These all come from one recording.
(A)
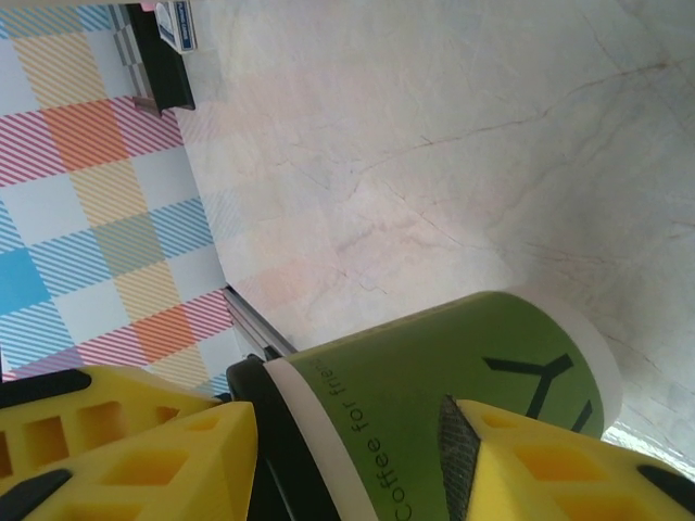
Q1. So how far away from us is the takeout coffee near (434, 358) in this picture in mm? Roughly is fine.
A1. about 121 millimeters

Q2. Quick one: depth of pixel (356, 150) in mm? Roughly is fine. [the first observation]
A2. about 254 millimeters

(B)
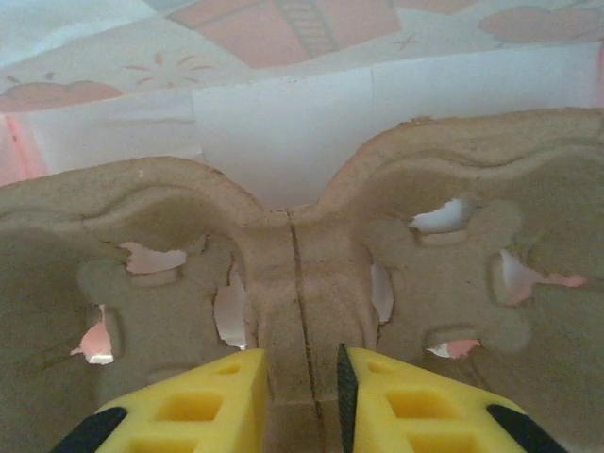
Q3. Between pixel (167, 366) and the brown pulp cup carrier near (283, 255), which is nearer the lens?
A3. the brown pulp cup carrier near (283, 255)

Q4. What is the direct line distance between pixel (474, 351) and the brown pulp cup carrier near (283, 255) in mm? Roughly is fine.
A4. about 86 millimeters

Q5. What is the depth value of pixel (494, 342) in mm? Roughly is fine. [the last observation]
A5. about 126 millimeters

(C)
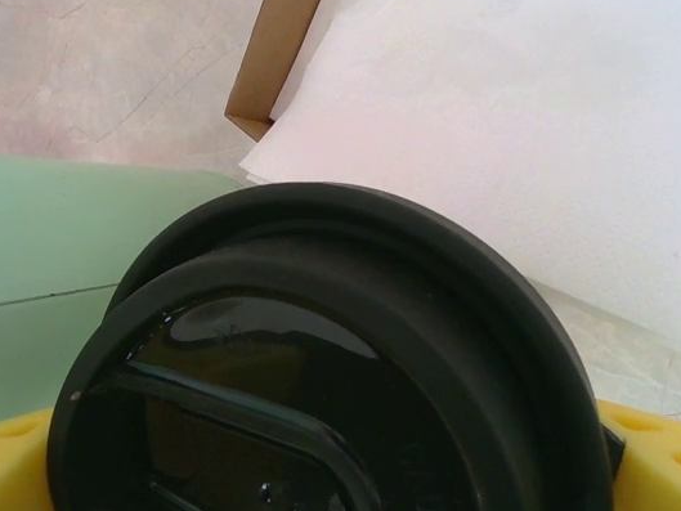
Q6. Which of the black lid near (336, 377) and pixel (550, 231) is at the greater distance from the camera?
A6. pixel (550, 231)

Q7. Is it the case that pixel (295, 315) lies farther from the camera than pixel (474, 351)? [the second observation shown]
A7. nope

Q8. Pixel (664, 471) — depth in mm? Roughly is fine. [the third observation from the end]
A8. about 61 millimeters

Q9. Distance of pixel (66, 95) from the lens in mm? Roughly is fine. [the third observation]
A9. about 254 millimeters

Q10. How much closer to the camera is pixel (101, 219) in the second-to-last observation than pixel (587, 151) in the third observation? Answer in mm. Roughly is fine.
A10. 32 millimeters

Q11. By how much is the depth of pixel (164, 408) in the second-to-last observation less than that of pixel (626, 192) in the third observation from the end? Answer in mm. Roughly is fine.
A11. 69 millimeters

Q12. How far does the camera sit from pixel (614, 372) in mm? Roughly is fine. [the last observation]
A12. about 161 millimeters

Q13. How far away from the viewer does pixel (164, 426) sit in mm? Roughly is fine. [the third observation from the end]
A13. about 77 millimeters

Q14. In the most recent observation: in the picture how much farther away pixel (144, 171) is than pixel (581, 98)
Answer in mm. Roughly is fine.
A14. about 56 millimeters

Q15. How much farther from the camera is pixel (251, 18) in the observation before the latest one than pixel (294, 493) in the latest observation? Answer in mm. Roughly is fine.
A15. 55 millimeters

